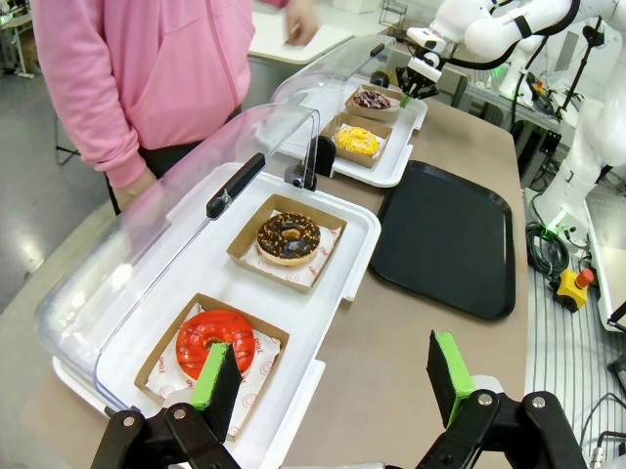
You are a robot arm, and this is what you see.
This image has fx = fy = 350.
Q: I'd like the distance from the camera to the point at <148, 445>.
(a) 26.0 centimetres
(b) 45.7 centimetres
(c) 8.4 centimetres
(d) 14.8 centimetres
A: c
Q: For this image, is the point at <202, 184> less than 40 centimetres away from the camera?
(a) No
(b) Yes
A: b
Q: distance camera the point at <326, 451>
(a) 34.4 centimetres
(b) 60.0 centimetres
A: a
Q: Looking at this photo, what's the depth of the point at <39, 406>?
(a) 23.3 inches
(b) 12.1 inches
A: b
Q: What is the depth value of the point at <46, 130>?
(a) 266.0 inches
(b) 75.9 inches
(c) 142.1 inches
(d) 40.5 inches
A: b
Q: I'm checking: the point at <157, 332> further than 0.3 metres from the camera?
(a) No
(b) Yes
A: b
